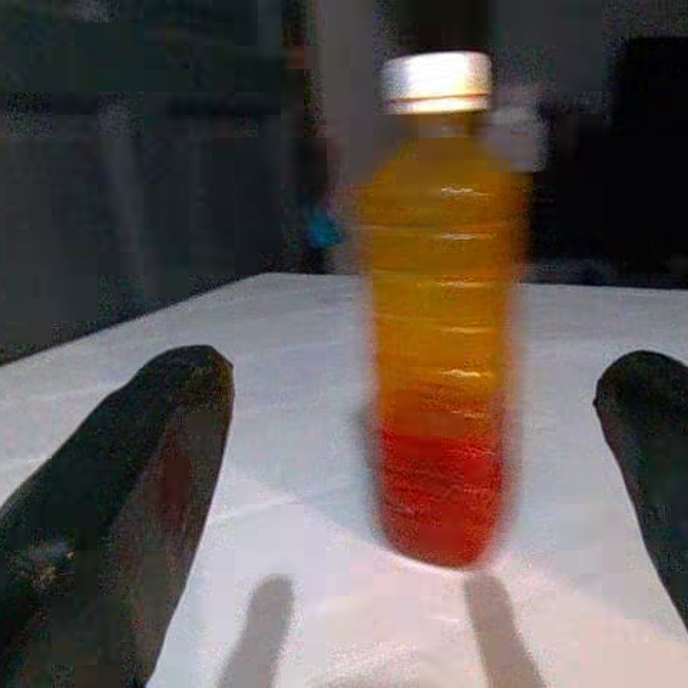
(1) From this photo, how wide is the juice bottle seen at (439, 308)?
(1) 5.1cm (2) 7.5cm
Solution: (1)
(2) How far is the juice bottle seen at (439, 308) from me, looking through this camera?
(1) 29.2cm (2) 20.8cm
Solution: (2)
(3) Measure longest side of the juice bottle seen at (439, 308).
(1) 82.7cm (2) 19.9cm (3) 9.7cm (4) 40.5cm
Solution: (2)
